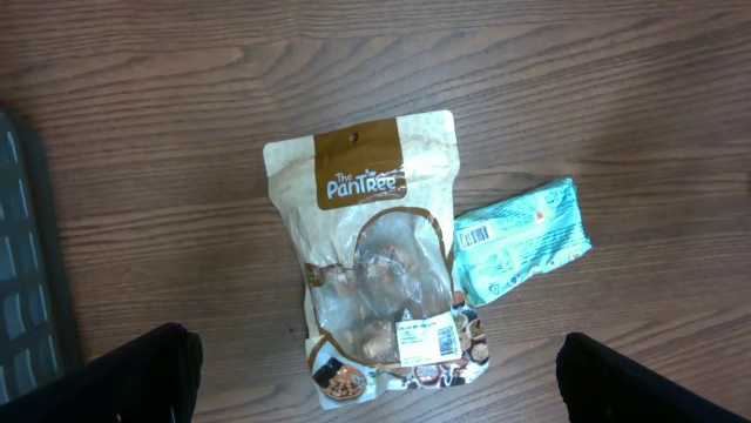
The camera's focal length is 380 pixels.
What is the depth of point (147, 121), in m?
0.304
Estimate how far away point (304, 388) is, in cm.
33.3
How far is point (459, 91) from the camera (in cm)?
32.9
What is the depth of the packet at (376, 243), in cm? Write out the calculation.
Real size: about 21.4 cm
Endpoints: (355, 126), (404, 388)
Size in the image = sqrt((404 - 355)^2 + (388 - 126)^2) = 267 px
Depth = focal length * real size / size in the image = 380 * 21.4 / 267 = 30.5 cm
